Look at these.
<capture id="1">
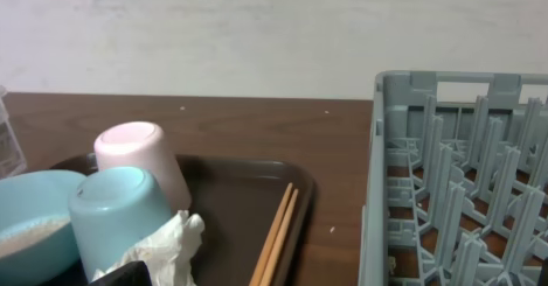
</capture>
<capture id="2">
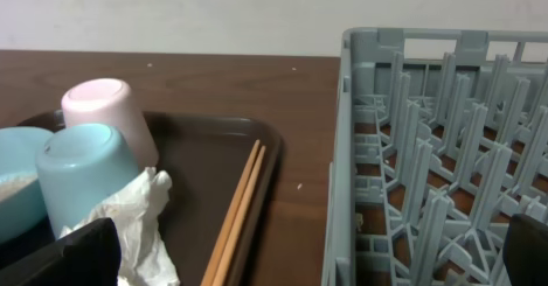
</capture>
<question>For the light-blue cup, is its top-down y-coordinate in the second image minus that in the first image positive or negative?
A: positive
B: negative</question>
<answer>B</answer>
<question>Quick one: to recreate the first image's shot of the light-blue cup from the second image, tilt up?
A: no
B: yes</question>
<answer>B</answer>
